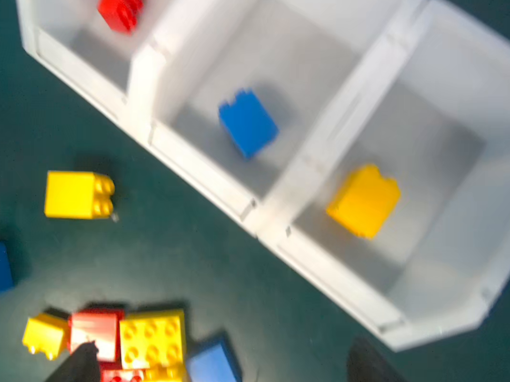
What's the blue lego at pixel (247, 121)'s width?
3.3 cm
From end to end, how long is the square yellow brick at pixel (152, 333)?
5.3 cm
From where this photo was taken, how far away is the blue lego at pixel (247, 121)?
25.2 cm
